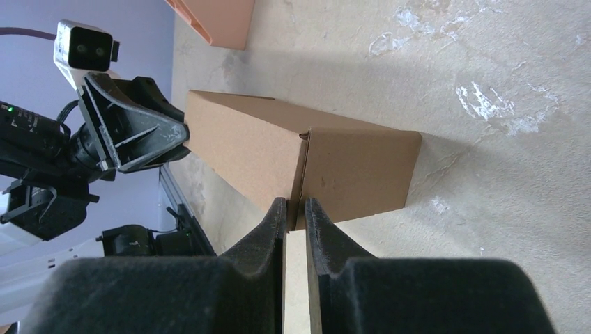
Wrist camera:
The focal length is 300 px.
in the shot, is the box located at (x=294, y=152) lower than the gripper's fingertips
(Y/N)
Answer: N.
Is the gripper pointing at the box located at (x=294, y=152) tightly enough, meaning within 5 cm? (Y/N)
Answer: Y.
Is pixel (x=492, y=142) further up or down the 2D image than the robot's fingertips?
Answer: Up.
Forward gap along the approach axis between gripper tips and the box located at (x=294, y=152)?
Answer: 1.2 cm.
